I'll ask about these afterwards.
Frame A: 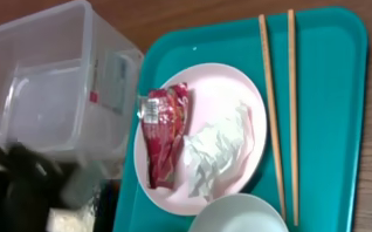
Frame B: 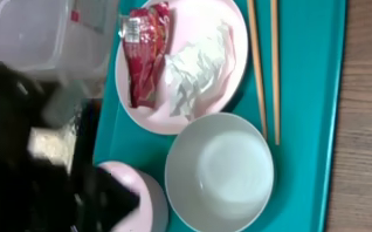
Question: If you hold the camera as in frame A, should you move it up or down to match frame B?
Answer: down

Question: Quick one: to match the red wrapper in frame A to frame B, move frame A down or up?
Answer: up

